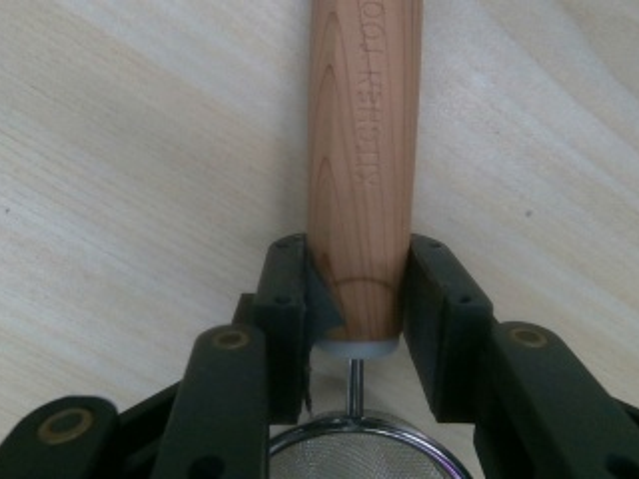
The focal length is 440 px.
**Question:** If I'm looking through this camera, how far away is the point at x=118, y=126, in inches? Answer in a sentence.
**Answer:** In camera coordinates, the point at x=118, y=126 has a depth of 4.5 in.

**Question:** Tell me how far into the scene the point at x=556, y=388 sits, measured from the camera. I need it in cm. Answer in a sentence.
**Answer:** Relative to the camera, the point at x=556, y=388 sits at a depth of 6.0 cm.

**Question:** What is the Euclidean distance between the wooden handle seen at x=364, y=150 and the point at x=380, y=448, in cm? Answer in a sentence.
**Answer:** The distance of the wooden handle seen at x=364, y=150 from the point at x=380, y=448 is about 6.3 cm.

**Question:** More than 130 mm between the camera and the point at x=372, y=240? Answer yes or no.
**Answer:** No.

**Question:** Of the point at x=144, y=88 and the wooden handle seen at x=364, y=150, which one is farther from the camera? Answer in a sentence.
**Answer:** Comparing the point at x=144, y=88 and the wooden handle seen at x=364, y=150, the more distant object is the point at x=144, y=88.

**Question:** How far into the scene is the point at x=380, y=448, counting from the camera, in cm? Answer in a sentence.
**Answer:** The camera sees the point at x=380, y=448 at a depth of 9.4 cm.

